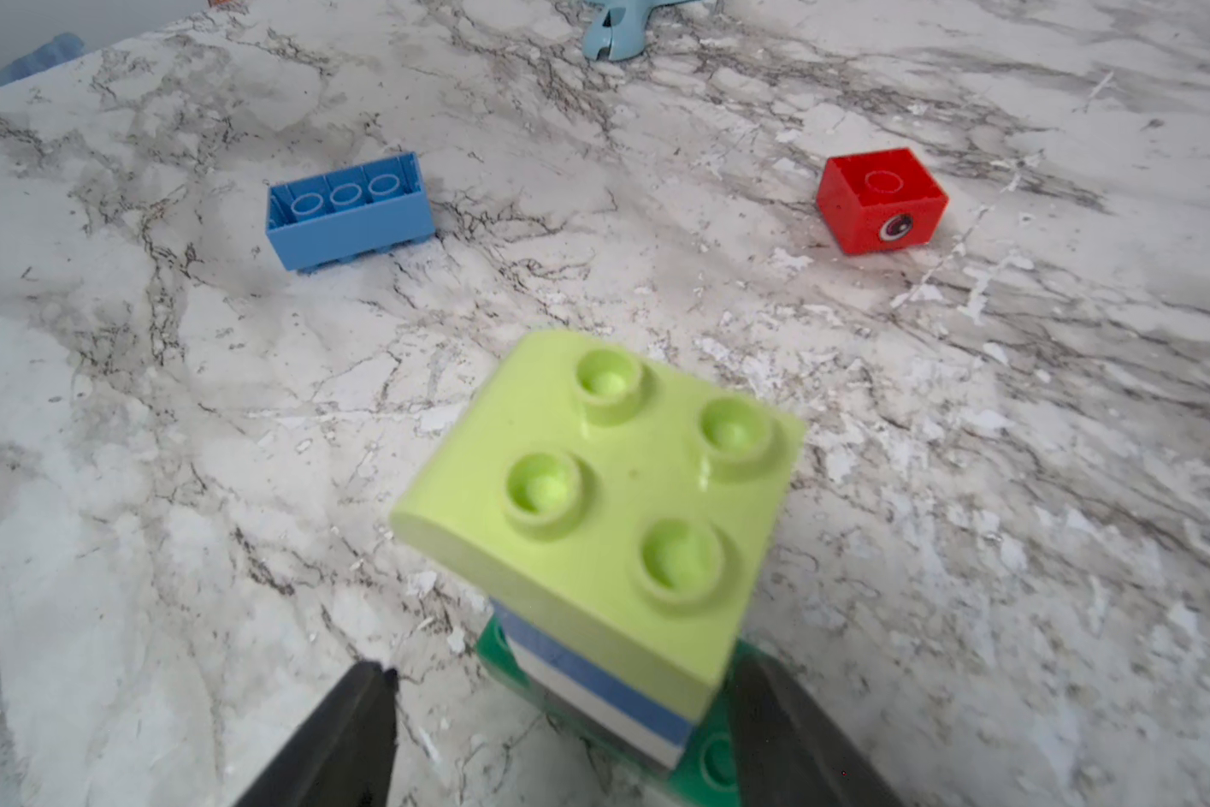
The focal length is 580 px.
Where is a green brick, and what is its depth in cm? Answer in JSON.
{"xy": [604, 485], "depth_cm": 6.7}
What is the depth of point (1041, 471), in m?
0.164
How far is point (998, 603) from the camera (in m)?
0.144
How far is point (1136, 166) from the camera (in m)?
0.239
